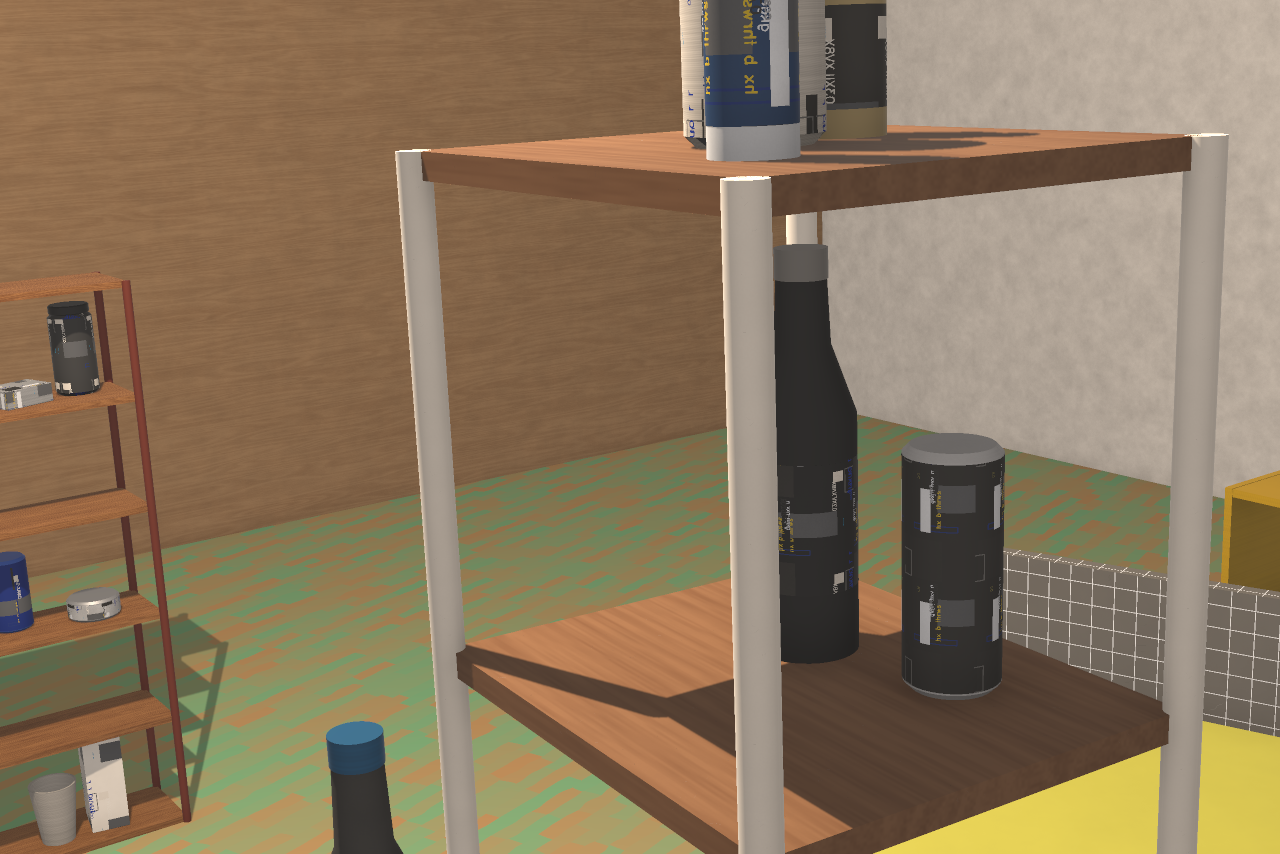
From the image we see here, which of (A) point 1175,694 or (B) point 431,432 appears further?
(B) point 431,432

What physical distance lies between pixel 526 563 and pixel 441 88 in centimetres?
144.5

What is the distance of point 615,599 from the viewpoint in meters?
3.82

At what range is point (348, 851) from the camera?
850mm

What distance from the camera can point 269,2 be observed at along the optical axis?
4285mm

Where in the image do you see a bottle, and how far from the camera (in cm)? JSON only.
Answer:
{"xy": [813, 467], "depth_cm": 87.8}

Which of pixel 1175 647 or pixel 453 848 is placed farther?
pixel 453 848

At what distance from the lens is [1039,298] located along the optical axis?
4840 mm

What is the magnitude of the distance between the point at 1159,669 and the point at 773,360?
1051 mm

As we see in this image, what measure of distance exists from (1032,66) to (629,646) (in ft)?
13.52

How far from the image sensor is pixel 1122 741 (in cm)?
80.3

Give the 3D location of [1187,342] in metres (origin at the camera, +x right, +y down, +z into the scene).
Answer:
(0.263, -0.041, 0.773)

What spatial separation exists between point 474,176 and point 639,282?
170.92 inches

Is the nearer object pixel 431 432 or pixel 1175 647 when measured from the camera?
pixel 1175 647

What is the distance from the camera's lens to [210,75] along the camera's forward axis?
422.4cm

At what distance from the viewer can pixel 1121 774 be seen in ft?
4.70

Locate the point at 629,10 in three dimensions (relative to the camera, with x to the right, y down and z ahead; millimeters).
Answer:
(-32, -1284, 4958)

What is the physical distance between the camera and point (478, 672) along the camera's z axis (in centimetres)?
91.9
